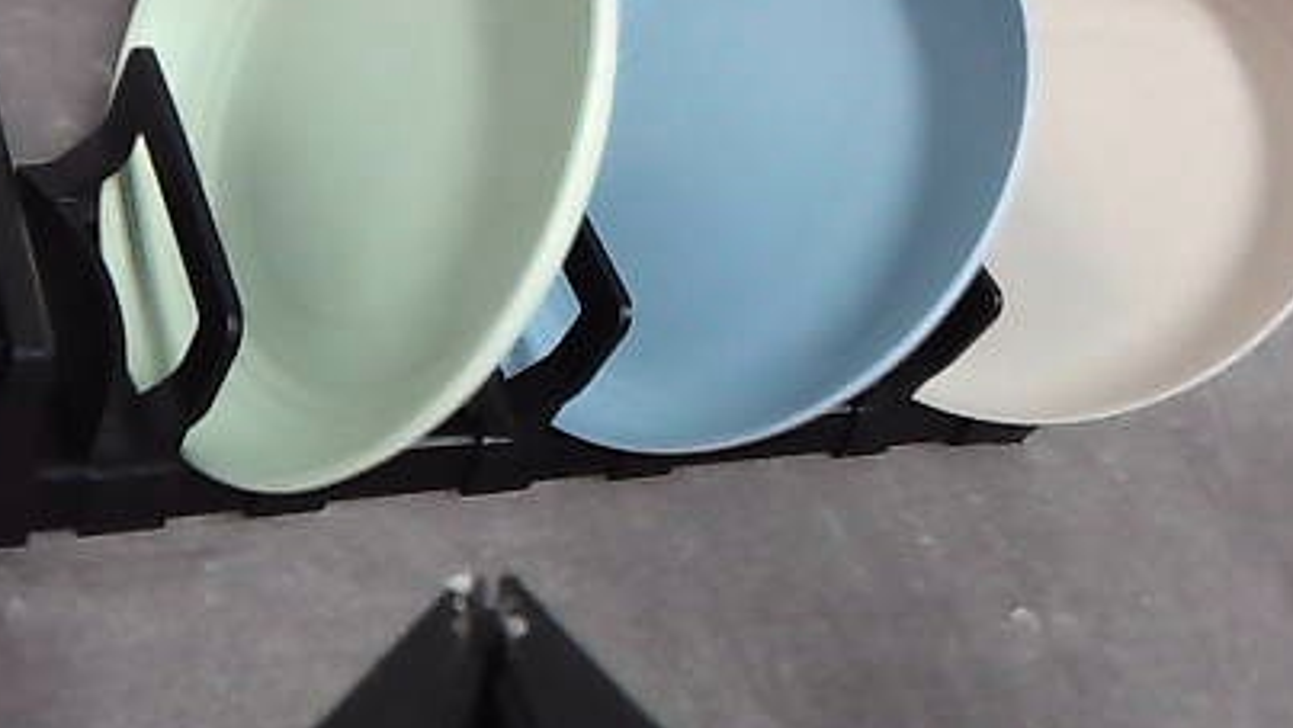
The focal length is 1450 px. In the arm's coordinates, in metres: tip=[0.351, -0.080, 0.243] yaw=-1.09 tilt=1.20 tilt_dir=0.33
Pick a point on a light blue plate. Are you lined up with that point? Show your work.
Light blue plate: at (822, 11)
Going straight down, the gripper lands: below the image
Error right in the image ≈ 0.145 m
Error up in the image ≈ 0.325 m
Image right, in the arm's axes = (cos(yaw), sin(yaw)) = (cos(-1.09), sin(-1.09)) = (0.462, -0.887)
Image up, in the arm's axes = (-sin(yaw), cos(yaw)) = (0.887, 0.462)
Move = error right × image right + error up × image up = 0.145 × (0.462, -0.887) + 0.325 × (0.887, 0.462) = (0.355, 0.022) m
Target = tip + move = (0.351, -0.080) + (0.355, 0.022) = (0.706, -0.058) m
Length of the move = √(0.355² + 0.022²) = 0.356 m
Lined up (within 0.02 m)? 0.356 ≥ 0.02, so no
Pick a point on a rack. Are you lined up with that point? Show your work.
Rack: at (65, 444)
Going straight down, the gripper lands: below the image
Error right in the image ≈ -0.042 m
Error up in the image ≈ 0.180 m
Image right, in the arm's axes = (cos(yaw), sin(yaw)) = (cos(-1.09), sin(-1.09)) = (0.462, -0.887)
Image up, in the arm's axes = (-sin(yaw), cos(yaw)) = (0.887, 0.462)
Move = error right × image right + error up × image up = -0.042 × (0.462, -0.887) + 0.180 × (0.887, 0.462) = (0.140, 0.120) m
Target = tip + move = (0.351, -0.080) + (0.140, 0.120) = (0.491, 0.040) m
Length of the move = √(0.140² + 0.120²) = 0.184 m
Lined up (within 0.02 m)? 0.184 ≥ 0.02, so no
